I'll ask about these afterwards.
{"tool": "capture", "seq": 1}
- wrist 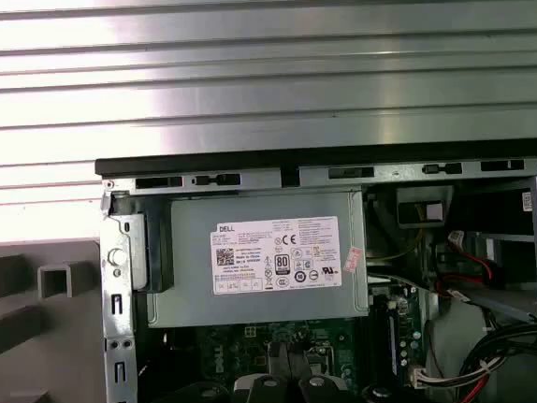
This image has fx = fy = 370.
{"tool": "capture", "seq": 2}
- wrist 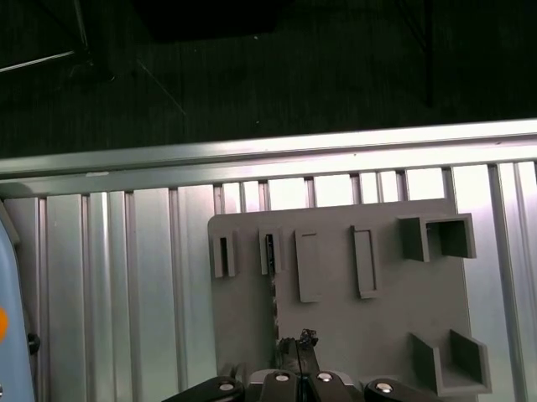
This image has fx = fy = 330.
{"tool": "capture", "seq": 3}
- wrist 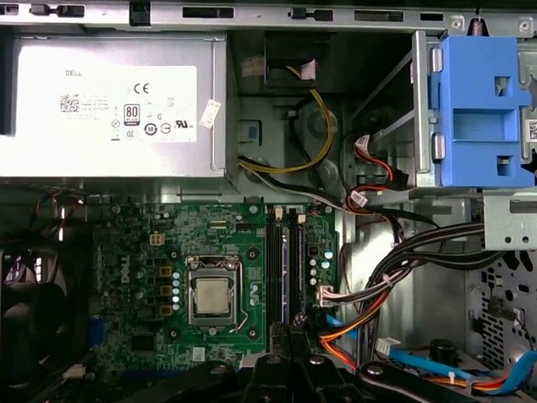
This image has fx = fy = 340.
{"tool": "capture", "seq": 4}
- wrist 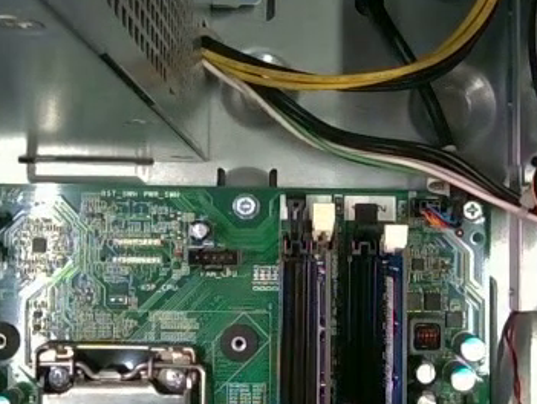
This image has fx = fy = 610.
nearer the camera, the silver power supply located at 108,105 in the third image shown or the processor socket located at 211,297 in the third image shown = silver power supply
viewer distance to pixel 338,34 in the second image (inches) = 44.2
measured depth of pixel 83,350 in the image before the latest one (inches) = 10.1
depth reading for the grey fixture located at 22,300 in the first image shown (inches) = 14.3
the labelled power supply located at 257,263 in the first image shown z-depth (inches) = 8.7
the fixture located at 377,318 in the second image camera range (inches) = 10.7
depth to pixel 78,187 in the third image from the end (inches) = 11.4
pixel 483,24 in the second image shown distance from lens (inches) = 43.9
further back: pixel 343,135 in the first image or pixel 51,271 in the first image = pixel 343,135 in the first image
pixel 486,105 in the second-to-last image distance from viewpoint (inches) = 7.0
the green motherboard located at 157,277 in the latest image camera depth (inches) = 7.6
